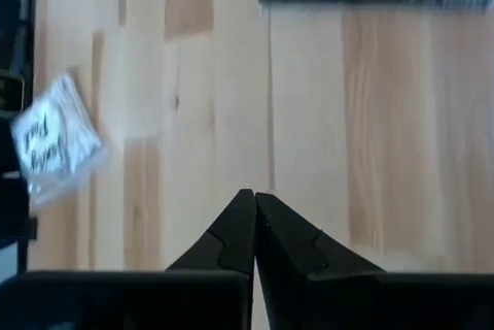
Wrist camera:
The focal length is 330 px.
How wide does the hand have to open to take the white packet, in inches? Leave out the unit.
3
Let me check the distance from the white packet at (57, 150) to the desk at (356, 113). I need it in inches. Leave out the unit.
10
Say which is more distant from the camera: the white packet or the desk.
white packet
